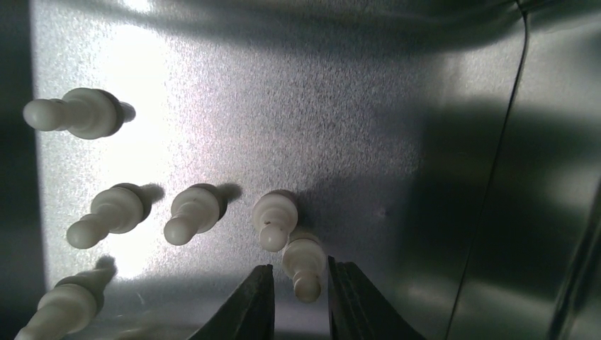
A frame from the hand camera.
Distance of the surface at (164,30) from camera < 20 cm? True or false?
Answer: true
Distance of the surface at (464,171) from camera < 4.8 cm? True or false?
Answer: false
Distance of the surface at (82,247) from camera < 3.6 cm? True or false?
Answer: false
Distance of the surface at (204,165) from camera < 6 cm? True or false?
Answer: false
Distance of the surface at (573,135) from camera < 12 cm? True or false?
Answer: true
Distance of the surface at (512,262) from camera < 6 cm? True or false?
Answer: false
